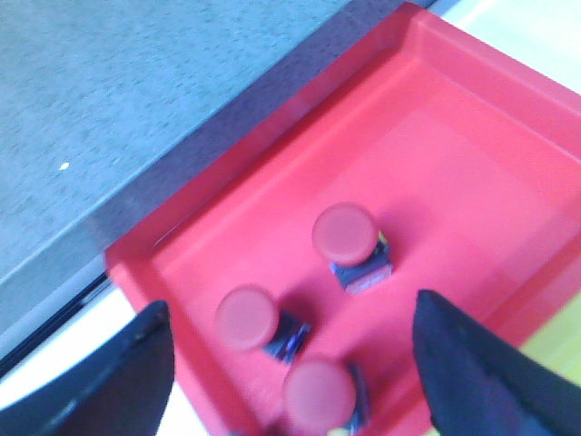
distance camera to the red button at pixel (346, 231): 256 mm
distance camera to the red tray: 346 mm
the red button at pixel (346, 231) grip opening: 37 mm
